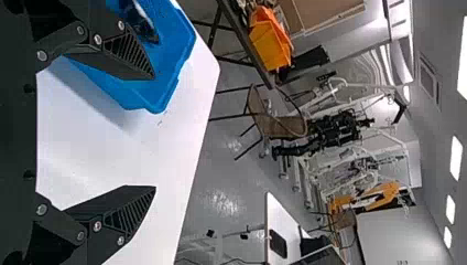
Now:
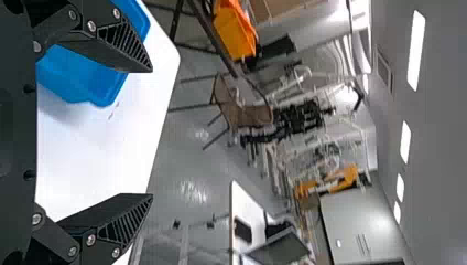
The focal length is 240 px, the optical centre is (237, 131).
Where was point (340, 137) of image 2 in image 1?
[379, 151]
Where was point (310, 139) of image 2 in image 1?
[344, 152]
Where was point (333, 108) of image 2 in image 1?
[370, 120]
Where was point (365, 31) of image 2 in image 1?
[405, 39]
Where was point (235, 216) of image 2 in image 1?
[270, 229]
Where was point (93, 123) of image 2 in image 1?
[145, 128]
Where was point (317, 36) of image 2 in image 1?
[354, 46]
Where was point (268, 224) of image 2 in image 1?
[303, 240]
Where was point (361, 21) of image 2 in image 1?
[402, 29]
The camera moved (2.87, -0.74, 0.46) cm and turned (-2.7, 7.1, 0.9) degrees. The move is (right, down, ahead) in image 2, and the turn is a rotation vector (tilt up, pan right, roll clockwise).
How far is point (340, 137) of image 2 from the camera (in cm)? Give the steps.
Match in image 1: (379, 151)
Lens distortion: small
Without the rotation = (379, 151) rotated by (2.7, -7.1, -0.9) degrees = (341, 137)
Parallax in x = 341 - 340 = 1 px, too small to triangulate
Depth: about 612.2 cm
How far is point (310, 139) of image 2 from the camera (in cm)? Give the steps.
Match in image 1: (344, 152)
Lens distortion: small
Without the rotation = (344, 152) rotated by (2.7, -7.1, -0.9) degrees = (310, 139)
Parallax in x = 310 - 310 = 0 px, too small to triangulate
Depth: about 517.5 cm
